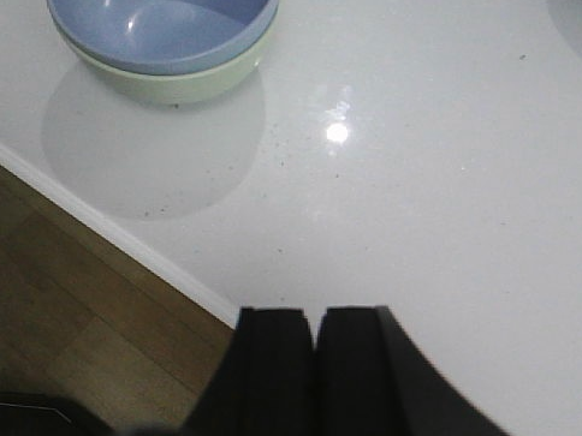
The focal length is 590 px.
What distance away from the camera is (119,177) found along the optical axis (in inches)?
14.19

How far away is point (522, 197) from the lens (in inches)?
14.46

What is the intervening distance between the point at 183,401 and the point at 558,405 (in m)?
0.897

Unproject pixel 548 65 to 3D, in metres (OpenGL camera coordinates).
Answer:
(0.183, 0.108, -0.415)

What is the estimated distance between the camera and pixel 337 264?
34.3cm

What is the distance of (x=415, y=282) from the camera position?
34.0 cm

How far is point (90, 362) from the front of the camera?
1144 millimetres

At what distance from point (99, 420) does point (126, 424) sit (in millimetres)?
49

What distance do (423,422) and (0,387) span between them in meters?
1.213

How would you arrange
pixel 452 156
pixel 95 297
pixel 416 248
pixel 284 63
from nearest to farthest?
pixel 416 248 → pixel 452 156 → pixel 284 63 → pixel 95 297

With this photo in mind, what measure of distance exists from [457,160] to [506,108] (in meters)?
0.057

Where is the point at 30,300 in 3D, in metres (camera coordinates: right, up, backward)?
(-0.510, -0.162, -1.189)

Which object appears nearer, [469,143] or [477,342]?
[477,342]

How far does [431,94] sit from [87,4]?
228 millimetres

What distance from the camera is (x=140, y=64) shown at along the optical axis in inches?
12.30

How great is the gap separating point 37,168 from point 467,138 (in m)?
0.270

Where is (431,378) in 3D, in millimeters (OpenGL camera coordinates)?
(21, -24, -89)

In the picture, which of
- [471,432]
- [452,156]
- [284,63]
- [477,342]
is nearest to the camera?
[471,432]

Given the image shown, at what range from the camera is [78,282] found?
3.944 feet

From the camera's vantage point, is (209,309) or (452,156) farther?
(452,156)

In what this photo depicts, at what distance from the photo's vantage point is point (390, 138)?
38.2cm

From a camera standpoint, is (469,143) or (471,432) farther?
(469,143)

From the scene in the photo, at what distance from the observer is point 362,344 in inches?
4.01
